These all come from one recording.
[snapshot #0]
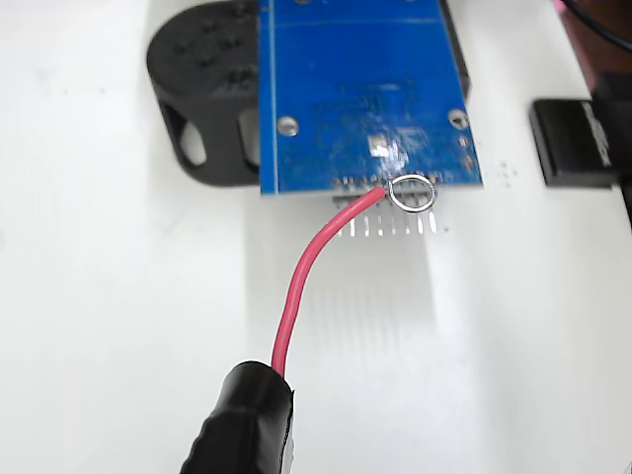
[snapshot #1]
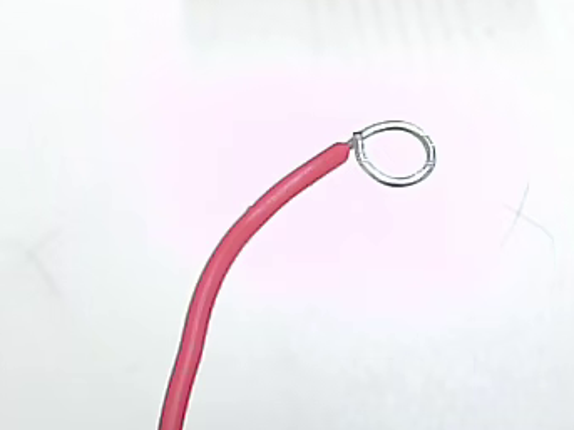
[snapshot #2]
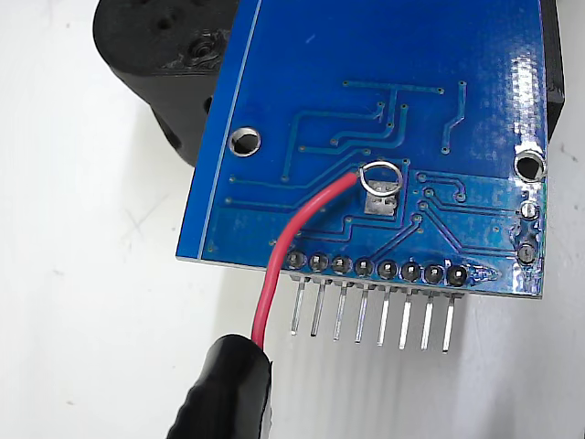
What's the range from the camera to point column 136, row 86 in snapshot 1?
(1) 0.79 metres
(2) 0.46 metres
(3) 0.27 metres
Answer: 3
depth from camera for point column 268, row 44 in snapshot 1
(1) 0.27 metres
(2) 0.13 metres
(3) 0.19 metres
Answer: 1
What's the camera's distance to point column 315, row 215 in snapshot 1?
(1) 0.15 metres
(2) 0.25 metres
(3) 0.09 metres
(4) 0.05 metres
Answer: 2
